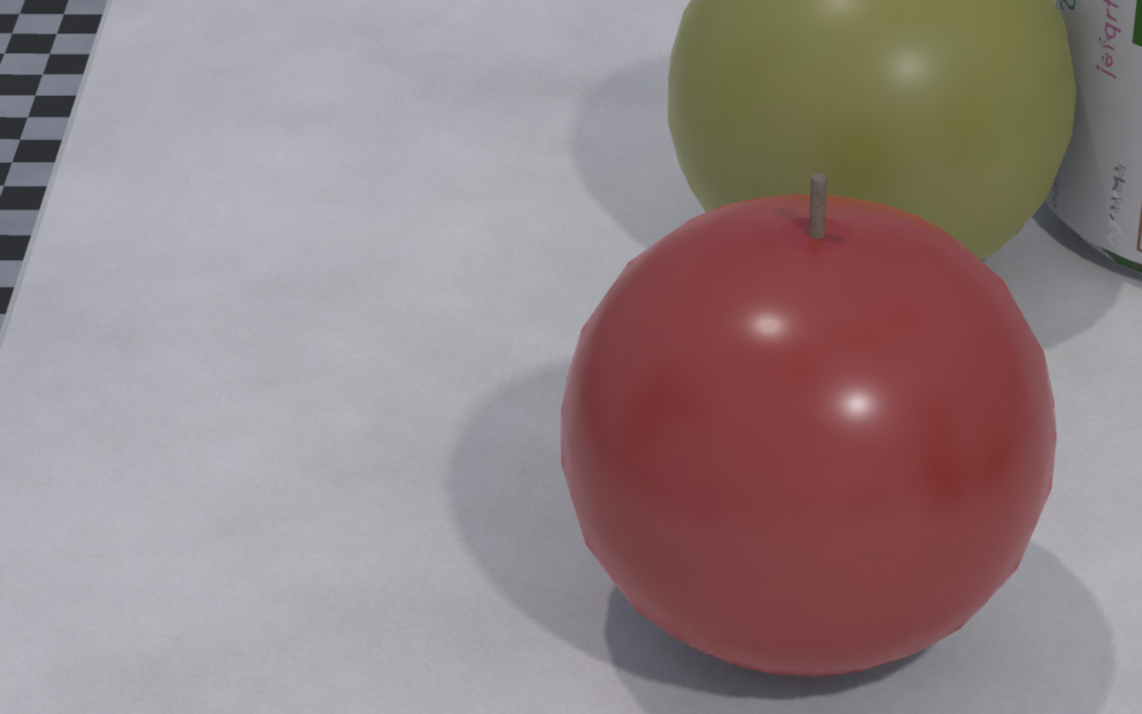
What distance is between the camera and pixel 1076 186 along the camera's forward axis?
1.959ft

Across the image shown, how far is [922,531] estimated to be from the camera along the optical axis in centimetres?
45.1

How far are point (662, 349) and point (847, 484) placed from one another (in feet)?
0.12

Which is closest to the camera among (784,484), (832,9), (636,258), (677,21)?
(784,484)

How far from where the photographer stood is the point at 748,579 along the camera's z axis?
454 millimetres

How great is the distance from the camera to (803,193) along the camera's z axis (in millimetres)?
556

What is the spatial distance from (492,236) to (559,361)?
4.9cm

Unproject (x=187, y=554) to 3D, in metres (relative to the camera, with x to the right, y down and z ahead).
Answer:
(-0.066, 0.034, 0.519)

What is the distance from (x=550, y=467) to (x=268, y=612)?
64 millimetres

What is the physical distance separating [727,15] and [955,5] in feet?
0.14

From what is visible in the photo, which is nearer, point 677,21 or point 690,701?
point 690,701

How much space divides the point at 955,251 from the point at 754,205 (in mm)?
32

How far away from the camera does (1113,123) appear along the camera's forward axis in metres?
0.58

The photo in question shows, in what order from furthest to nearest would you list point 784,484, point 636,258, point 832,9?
point 832,9 → point 636,258 → point 784,484

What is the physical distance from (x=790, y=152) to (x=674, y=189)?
78 mm

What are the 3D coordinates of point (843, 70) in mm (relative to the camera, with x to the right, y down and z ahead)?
(49, -52, 548)

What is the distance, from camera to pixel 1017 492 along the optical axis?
18.16 inches

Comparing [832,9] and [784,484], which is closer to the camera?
[784,484]

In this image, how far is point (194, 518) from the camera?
528mm

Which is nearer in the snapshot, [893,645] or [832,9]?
[893,645]

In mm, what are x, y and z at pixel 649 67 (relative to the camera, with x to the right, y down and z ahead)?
(17, -65, 676)

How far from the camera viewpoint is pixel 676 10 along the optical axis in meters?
0.70

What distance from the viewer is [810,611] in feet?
1.50
